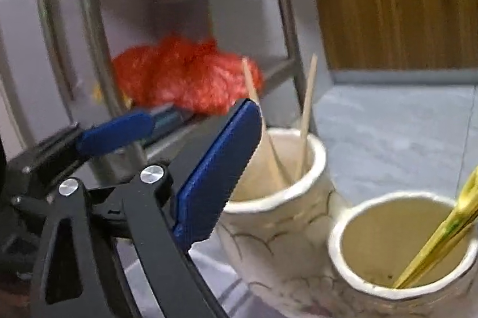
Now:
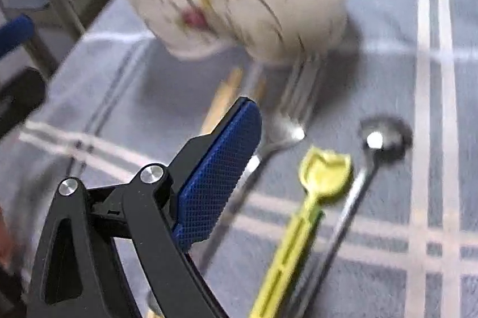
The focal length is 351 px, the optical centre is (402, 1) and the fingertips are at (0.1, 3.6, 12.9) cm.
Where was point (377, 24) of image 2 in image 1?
out of view
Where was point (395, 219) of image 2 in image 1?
out of view
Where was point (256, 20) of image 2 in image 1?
out of view
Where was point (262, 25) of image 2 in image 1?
out of view
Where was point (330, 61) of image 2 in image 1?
out of view
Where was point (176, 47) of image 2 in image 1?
[288, 313]
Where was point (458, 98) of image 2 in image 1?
out of view
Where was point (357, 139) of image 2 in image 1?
out of view
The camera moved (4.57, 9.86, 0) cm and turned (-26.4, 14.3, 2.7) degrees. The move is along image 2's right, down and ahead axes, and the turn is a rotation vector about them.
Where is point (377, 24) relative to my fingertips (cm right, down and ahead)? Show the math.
Same point in image 1: out of view, so can't triangulate
Estimated depth ≈ 24.5 cm
Right of the camera = (x - centre x) · depth / focal length = (377 - 402) · 24.5 / 351 = -1.7 cm
Down from the camera = (y - centre y) · depth / focal length = (24 - 1) · 24.5 / 351 = 1.6 cm
Offset = (right, down, depth) - fingertips = (-1.7, 1.6, 24.5) - (0.1, 3.6, 12.9) = (-1.8, -2.0, 11.6) cm
Would the fingertips close on that exact spot? no
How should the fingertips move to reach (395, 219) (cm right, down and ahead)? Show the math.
Same point in image 1: out of view, so can't triangulate
Estimated depth ≈ 13.8 cm
Right of the camera ≈ -0.3 cm
Down from the camera ≈ 10.0 cm
Offset = (right, down, depth) - fingertips = (-0.3, 10.0, 13.8) - (0.1, 3.6, 12.9) = (-0.4, 6.4, 0.9) cm
Would the fingertips close on that exact spot? no
